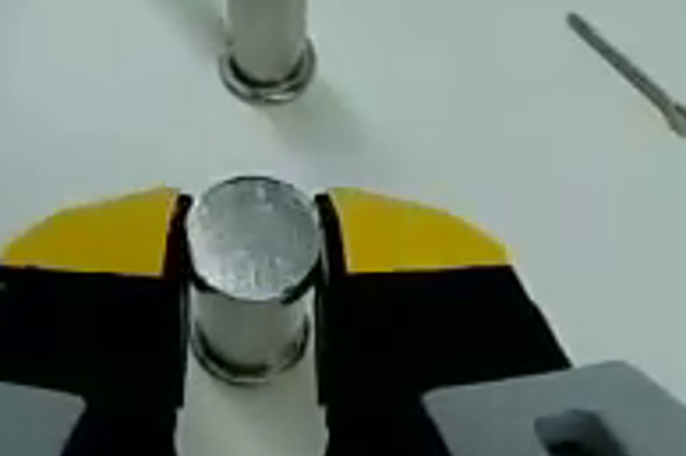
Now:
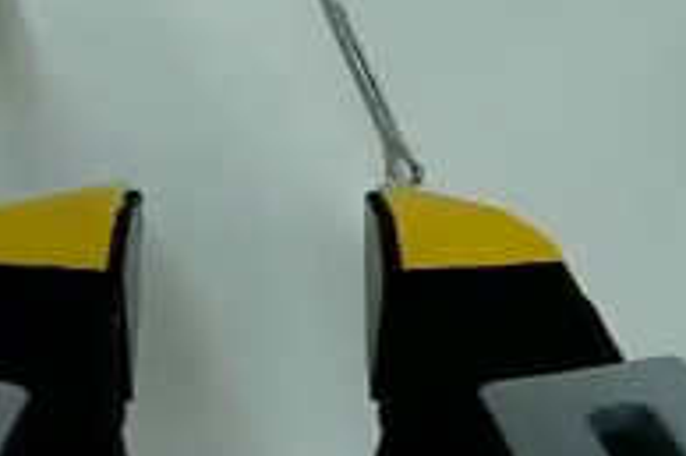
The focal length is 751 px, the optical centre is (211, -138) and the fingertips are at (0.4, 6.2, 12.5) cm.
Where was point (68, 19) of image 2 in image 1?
[384, 93]
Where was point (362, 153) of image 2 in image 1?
[646, 127]
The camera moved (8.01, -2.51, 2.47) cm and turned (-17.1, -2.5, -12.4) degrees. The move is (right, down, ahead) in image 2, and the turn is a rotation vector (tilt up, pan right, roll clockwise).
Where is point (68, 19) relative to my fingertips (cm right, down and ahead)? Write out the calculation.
Same point in image 1: (384, 93)
Lens distortion: significant, but it mostly cancels in the depth
Corrected for the turn = (384, 93) rotated by (17.1, 2.5, 12.4) degrees = (381, -102)
Disparity in x = 381 - 68 = 313 px
Pixels from centre = 381 - 211 = 170 px
Depth = (focal length × move right - pixels from centre × move ahead) / disparity = (751 × 8.01 - 170 × 2.47) / 313 = (6015.51 - 419.9) / 313 = 5595.61 / 313 = 17.9 cm
Right of the camera = (x - centre x) × depth / focal length = (68 - 211) × 17.9 / 751 = -3.4 cm
Down from the camera = (y - centre y) × depth / focal length = (19 - (-138)) × 17.9 / 751 = 3.7 cm
From the fingertips = (right, down, depth) - fingertips = (-3.4, 3.7, 17.9) - (0.4, 6.2, 12.5) = (-3.8, -2.5, 5.4) cm
Is that point where the fingertips would close? no
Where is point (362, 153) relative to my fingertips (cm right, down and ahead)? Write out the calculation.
Same point in image 1: (646, 127)
Lens distortion: too large to triangulate
Depth by eye ≈ 16.6 cm
Right of the camera ≈ 3.6 cm
Down from the camera ≈ 6.9 cm
From the fingertips = (right, down, depth) - fingertips = (3.6, 6.9, 16.6) - (0.4, 6.2, 12.5) = (3.2, 0.7, 4.1) cm
Is that point where the fingertips would close? no
